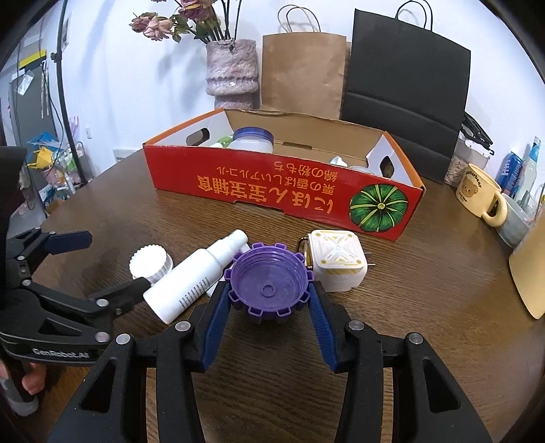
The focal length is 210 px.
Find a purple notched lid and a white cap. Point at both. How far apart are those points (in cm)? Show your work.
Purple notched lid: pixel (269, 279), depth ≈ 12.7 cm
White cap: pixel (150, 262), depth ≈ 15.2 cm
Difference across the image ≈ 9.9 cm
Depth difference = 15.2 - 12.7 = 2.5 cm
Straight-line distance = √(difference across the image² + depth difference²) = √(9.9² + 2.5²) = 10.2 cm
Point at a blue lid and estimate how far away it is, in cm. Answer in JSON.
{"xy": [250, 131], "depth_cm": 27.8}
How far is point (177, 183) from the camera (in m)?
0.242
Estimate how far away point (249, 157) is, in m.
0.187
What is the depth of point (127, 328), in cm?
12.2
